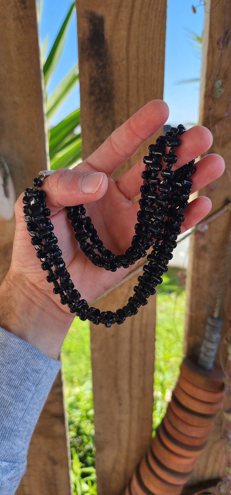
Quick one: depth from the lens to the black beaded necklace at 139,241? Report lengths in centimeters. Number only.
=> 28.5
